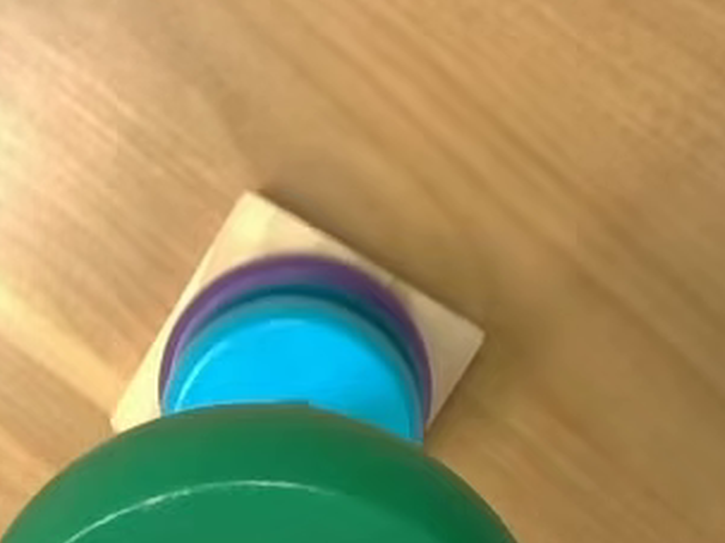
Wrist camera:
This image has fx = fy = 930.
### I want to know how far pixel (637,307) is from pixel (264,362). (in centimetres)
Approximately 14.0 centimeters

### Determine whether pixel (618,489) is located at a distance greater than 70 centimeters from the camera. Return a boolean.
False

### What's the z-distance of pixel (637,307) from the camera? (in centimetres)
Approximately 30.5 centimeters

